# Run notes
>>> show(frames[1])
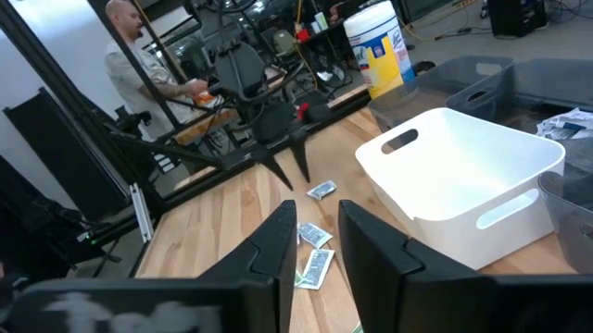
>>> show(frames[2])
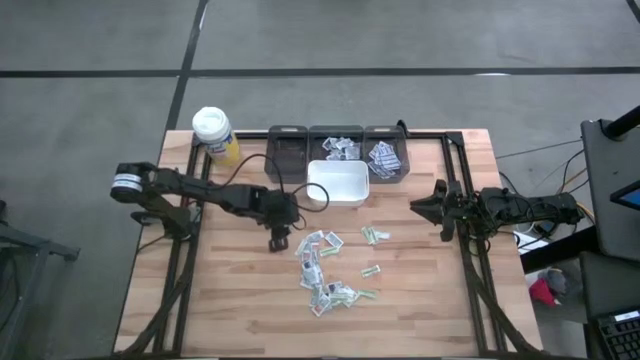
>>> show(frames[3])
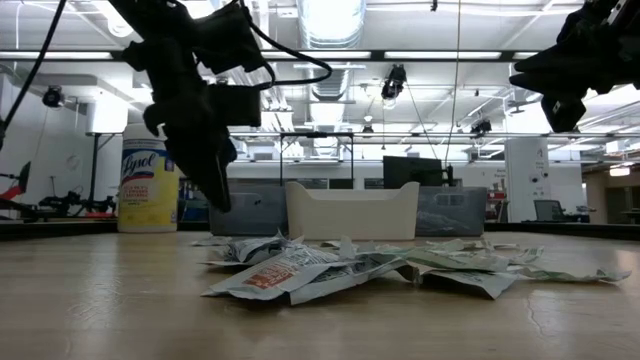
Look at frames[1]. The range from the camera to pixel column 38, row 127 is 297.9 centimeters.
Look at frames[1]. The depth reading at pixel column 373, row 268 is 7.4 centimeters.
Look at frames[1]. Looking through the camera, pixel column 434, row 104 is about 55.9 centimeters away.
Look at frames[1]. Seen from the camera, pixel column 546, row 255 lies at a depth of 26.4 centimeters.
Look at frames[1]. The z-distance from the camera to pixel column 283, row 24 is 385.1 centimeters.
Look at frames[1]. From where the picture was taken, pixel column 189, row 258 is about 54.2 centimeters away.
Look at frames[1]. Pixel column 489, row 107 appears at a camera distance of 43.9 centimeters.
